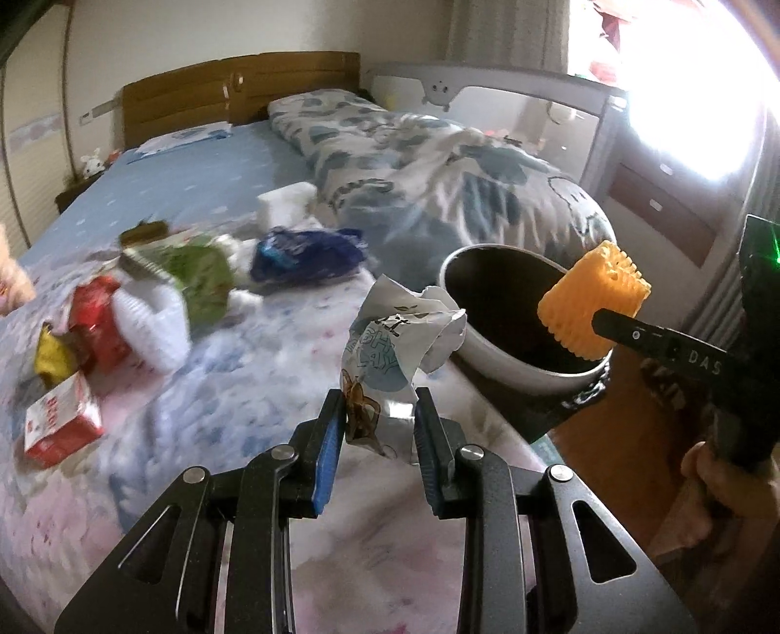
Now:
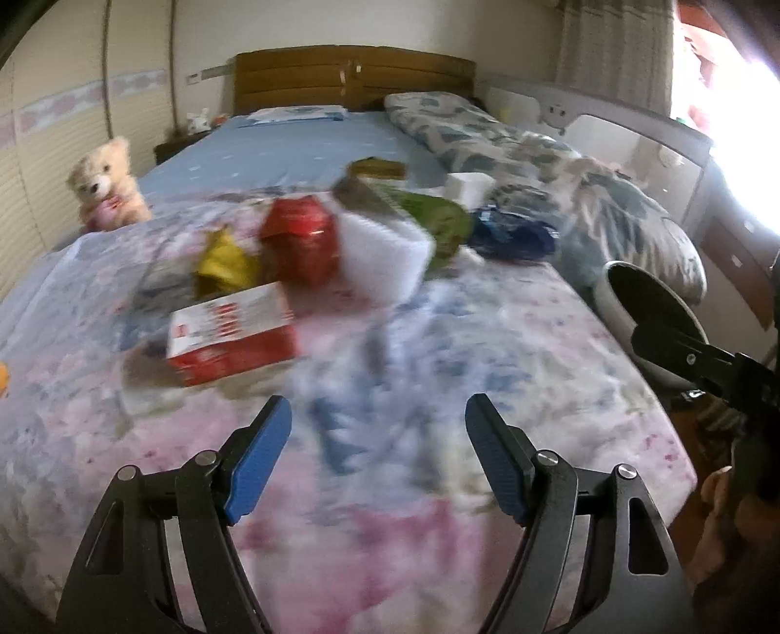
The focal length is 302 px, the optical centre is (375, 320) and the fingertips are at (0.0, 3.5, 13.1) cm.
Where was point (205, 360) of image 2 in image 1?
[45, 449]
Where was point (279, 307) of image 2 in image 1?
[76, 398]
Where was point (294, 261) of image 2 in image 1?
[90, 348]
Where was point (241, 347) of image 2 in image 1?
[61, 436]
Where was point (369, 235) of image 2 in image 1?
[126, 315]
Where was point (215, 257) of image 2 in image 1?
[42, 355]
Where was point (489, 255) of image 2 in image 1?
[283, 285]
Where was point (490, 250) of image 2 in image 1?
[282, 280]
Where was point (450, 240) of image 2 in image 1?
[214, 289]
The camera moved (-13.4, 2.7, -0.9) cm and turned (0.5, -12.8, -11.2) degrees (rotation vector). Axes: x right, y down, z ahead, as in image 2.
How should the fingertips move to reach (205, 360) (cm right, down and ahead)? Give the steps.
Same point in image 1: (45, 449)
Lens distortion: too large to triangulate
Depth ≈ 16.7 cm
Right of the camera ≈ -10.7 cm
Down from the camera ≈ 2.5 cm
Offset = (right, down, depth) - fingertips = (-10.7, 2.5, 16.7) - (0.0, 3.5, 13.1) = (-10.7, -1.0, 3.6) cm
Between the fingers? no
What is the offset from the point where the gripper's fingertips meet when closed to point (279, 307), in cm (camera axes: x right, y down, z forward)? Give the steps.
Same point in image 1: (76, 398)
Lens distortion: too large to triangulate
Depth ≈ 19.0 cm
Right of the camera ≈ -6.3 cm
Down from the camera ≈ -0.9 cm
Offset = (right, down, depth) - fingertips = (-6.3, -0.9, 19.0) - (0.0, 3.5, 13.1) = (-6.3, -4.4, 5.9) cm
Between the fingers? no
